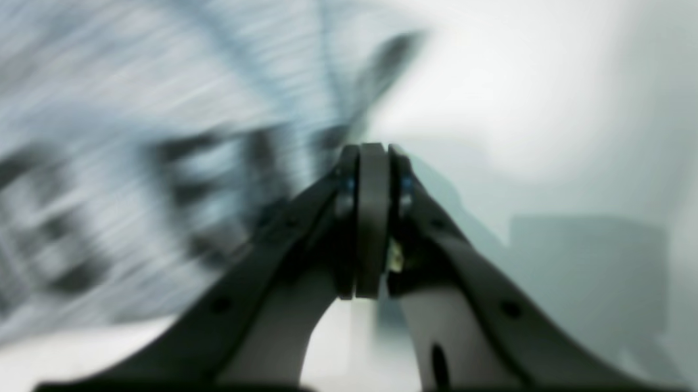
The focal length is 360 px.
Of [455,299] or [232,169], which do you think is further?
[232,169]

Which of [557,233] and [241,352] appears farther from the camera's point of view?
[557,233]

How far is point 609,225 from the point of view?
0.109 meters

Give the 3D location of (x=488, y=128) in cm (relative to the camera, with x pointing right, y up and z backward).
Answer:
(4.6, 2.2, -11.4)

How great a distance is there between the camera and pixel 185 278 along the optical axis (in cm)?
14.2

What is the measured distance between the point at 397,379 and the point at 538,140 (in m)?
0.099

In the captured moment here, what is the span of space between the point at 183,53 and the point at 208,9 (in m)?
0.018

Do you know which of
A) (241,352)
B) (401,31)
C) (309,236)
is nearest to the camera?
(241,352)

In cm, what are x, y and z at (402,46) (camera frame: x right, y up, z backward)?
(1.8, 5.0, -11.7)

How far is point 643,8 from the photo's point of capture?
3.94 inches

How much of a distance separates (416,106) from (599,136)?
0.059m

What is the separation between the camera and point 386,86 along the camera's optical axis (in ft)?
0.391

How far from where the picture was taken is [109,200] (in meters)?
0.142

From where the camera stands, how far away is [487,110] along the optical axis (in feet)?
0.374

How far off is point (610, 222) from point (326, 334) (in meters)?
0.106

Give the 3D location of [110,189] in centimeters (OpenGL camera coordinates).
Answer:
(-9.0, 0.3, -14.1)

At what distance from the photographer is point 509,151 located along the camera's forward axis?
0.114 m

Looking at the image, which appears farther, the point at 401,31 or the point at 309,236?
the point at 401,31

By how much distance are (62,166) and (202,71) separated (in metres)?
0.067

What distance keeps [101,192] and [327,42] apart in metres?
0.102

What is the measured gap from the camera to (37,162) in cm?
14.3

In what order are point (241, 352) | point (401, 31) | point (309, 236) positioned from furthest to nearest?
point (401, 31) → point (309, 236) → point (241, 352)

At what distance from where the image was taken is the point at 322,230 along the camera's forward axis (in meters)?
0.088
